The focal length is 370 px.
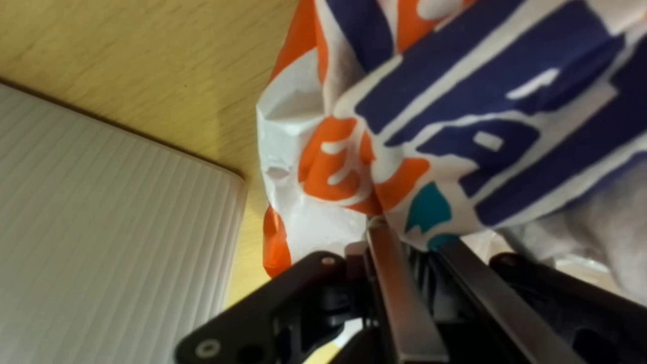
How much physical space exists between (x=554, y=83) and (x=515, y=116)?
0.033ft

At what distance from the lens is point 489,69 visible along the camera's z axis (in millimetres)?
83

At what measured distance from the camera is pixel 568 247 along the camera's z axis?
11.2 cm

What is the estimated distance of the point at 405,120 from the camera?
9.7cm

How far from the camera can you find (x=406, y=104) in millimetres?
95

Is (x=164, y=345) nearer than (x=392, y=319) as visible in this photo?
No

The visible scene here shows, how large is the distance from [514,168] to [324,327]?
0.07 metres

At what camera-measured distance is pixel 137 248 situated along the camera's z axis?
0.18m

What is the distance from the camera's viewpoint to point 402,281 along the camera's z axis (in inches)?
3.97

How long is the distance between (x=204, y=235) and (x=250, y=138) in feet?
0.20

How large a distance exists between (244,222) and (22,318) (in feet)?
0.51

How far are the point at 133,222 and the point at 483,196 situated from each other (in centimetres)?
16.2

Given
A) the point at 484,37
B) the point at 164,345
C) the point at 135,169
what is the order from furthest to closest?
the point at 135,169
the point at 164,345
the point at 484,37

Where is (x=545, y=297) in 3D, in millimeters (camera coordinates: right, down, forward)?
(64, 33, 108)

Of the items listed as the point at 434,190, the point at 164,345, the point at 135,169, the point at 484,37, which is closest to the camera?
the point at 484,37

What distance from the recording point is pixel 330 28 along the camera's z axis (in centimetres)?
10.6

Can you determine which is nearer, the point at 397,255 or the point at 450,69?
the point at 450,69

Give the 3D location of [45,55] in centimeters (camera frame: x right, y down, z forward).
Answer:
(-13.8, -6.4, 18.3)

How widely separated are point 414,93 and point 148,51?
0.14 m

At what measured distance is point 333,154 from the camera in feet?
0.39

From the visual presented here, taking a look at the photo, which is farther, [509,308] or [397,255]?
[397,255]

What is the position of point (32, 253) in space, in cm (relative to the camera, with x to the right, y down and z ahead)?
(-12.3, 2.9, 15.6)

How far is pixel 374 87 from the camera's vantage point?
0.10 metres
